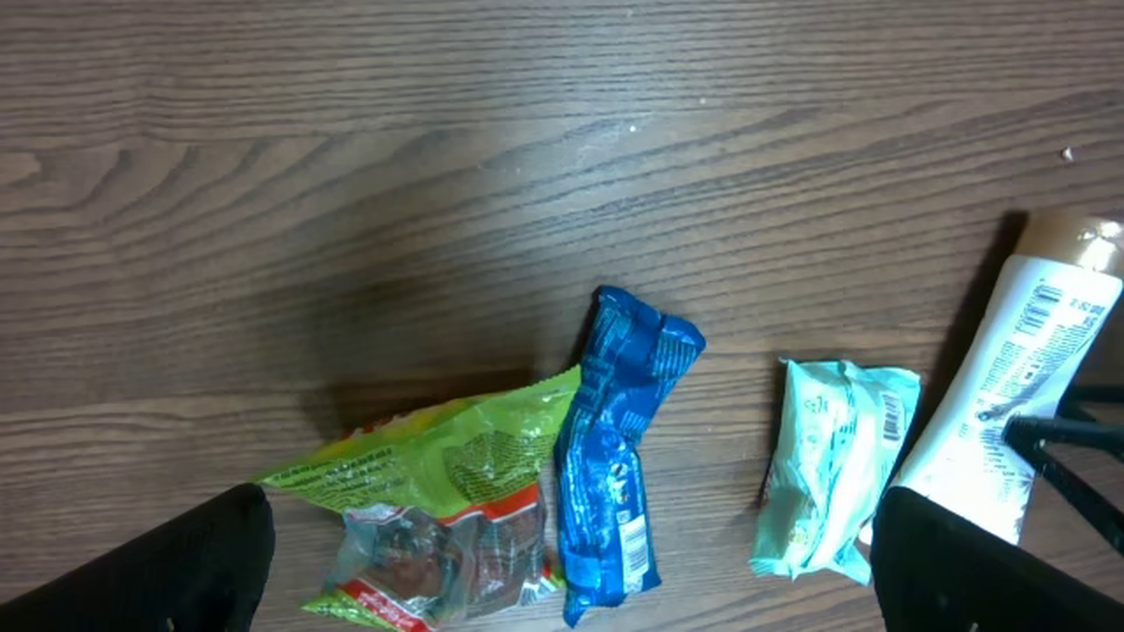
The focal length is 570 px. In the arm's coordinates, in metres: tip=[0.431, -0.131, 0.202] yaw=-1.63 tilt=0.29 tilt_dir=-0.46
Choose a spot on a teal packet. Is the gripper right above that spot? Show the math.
Teal packet: pixel (849, 402)
Where the gripper would land: (515, 306)
Offset right in the image ~ 0.170 m
Offset up in the image ~ -0.046 m
Image right, in the arm's axes = (cos(yaw), sin(yaw)) = (cos(-1.63), sin(-1.63)) = (-0.059, -0.998)
Image up, in the arm's axes = (-sin(yaw), cos(yaw)) = (0.998, -0.059)
Move = offset right * image right + offset up * image up = 0.170 * (-0.059, -0.998) + (-0.046) * (0.998, -0.059) = (-0.056, -0.167) m
Target = tip + move = (0.431, -0.131) + (-0.056, -0.167) = (0.375, -0.298) m
Distance to move = sqrt((-0.056)**2 + (-0.167)**2) = 0.176 m
Lined up (within 0.02 m)? 0.176 >= 0.02, so no
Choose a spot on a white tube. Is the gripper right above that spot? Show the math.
White tube: pixel (1056, 295)
Where the gripper would land: (515, 306)
Offset right in the image ~ 0.270 m
Offset up in the image ~ 0.011 m
Image right, in the arm's axes = (cos(yaw), sin(yaw)) = (cos(-1.63), sin(-1.63)) = (-0.059, -0.998)
Image up, in the arm's axes = (-sin(yaw), cos(yaw)) = (0.998, -0.059)
Move = offset right * image right + offset up * image up = 0.270 * (-0.059, -0.998) + 0.011 * (0.998, -0.059) = (-0.005, -0.270) m
Target = tip + move = (0.431, -0.131) + (-0.005, -0.270) = (0.426, -0.401) m
Distance to move = sqrt((-0.005)**2 + (-0.270)**2) = 0.270 m
Lined up (within 0.02 m)? 0.270 >= 0.02, so no
